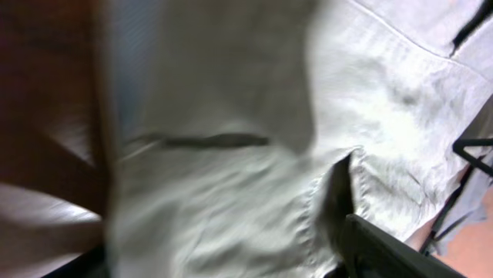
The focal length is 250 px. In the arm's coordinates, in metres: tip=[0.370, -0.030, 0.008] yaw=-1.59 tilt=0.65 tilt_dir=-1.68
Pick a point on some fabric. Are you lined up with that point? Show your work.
Fabric: pixel (305, 73)
Going straight down, the gripper lands at: (219, 199)
Offset right in the image ~ 0.049 m
Offset up in the image ~ 0.047 m
Image right, in the arm's axes = (cos(yaw), sin(yaw)) = (cos(-1.59), sin(-1.59)) = (-0.019, -1.000)
Image up, in the arm's axes = (-sin(yaw), cos(yaw)) = (1.000, -0.019)
Move = offset right * image right + offset up * image up = 0.049 * (-0.019, -1.000) + 0.047 * (1.000, -0.019) = (0.046, -0.050) m
Goal = tip + move = (0.370, -0.030) + (0.046, -0.050) = (0.416, -0.080) m
Distance to move = sqrt(0.046**2 + (-0.050)**2) = 0.068 m
Lined up (within 0.02 m)? 0.068 >= 0.02, so no
